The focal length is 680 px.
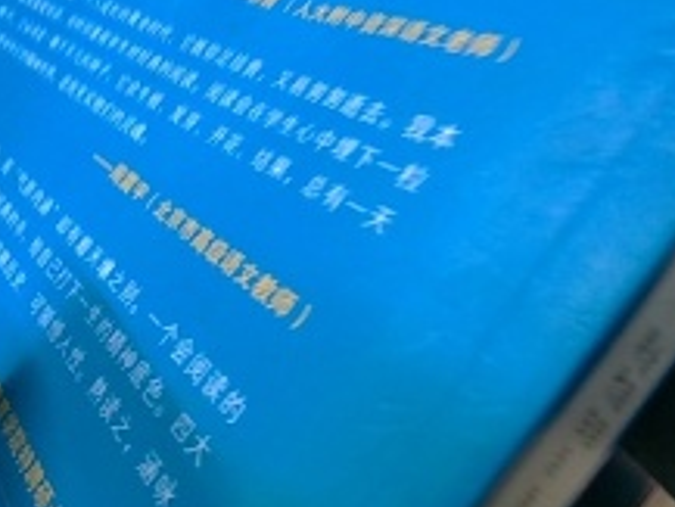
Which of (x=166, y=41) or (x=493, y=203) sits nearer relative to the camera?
(x=493, y=203)

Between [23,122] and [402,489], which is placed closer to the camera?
[402,489]

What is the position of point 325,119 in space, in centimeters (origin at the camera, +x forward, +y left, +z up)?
(8.0, 0.2, 1.6)

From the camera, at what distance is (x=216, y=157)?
8.6 cm

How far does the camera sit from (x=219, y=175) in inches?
3.31

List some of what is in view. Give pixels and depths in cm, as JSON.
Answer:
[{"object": "blue cover", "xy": [325, 209], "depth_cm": 7.4}]

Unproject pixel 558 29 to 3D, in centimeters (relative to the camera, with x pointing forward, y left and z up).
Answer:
(7.2, -2.2, 2.3)

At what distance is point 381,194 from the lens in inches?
2.84

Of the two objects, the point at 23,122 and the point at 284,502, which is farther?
the point at 23,122

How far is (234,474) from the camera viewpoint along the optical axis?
6.4cm

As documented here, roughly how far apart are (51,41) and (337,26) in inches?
2.67

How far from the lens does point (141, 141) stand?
94mm

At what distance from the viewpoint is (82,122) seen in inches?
4.07

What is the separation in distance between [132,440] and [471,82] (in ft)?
0.173

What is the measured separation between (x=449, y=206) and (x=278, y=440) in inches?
1.09

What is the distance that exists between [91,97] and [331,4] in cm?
4.3

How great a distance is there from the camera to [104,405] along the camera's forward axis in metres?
0.075

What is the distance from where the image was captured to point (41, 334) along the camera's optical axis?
8.5 cm
